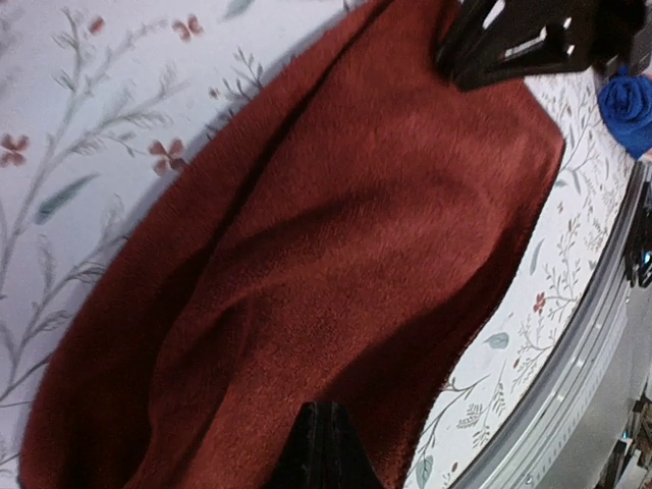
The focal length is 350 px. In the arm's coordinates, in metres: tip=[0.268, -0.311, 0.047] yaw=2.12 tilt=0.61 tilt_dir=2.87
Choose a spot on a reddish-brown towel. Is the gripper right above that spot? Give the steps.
Reddish-brown towel: at (333, 249)
Where the gripper would land: (280, 370)
Error right in the picture ~ 0.021 m
Error up in the picture ~ 0.047 m
Picture right, in the arm's axes = (cos(yaw), sin(yaw)) = (cos(2.12), sin(2.12)) = (-0.522, 0.853)
Picture up, in the arm's axes = (-sin(yaw), cos(yaw)) = (-0.853, -0.522)
Move = error right * picture right + error up * picture up = 0.021 * (-0.522, 0.853) + 0.047 * (-0.853, -0.522) = (-0.051, -0.007) m
Target = tip + move = (0.268, -0.311) + (-0.051, -0.007) = (0.217, -0.318) m
Distance to move = sqrt((-0.051)**2 + (-0.007)**2) = 0.051 m
Lined up (within 0.02 m)? 0.051 >= 0.02, so no
